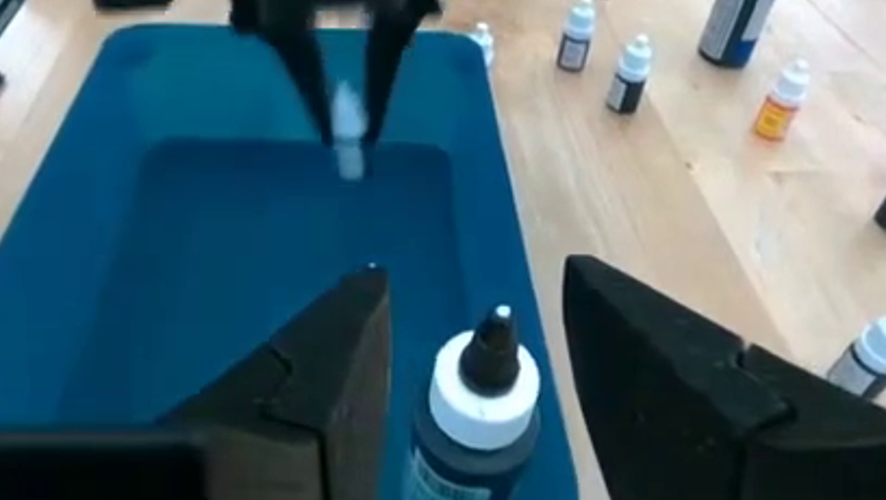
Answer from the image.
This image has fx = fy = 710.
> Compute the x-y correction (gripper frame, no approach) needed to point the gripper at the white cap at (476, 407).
Right: 0.5 cm and down: 6.3 cm.
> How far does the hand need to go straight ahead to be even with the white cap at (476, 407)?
4.8 cm.
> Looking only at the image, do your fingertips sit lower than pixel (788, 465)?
No.
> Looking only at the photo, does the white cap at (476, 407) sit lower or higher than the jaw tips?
Lower.
